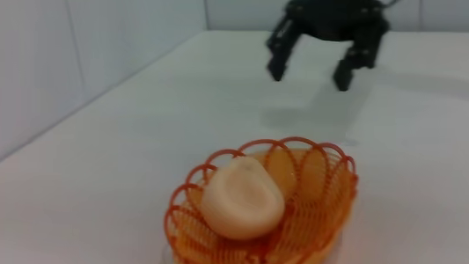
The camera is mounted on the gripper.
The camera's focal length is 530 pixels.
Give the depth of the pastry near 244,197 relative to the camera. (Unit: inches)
~15.7 inches
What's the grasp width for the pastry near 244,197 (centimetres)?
~6.0 centimetres
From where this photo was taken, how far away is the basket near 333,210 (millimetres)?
~407 millimetres
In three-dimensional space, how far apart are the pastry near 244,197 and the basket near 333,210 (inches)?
~2.7 inches
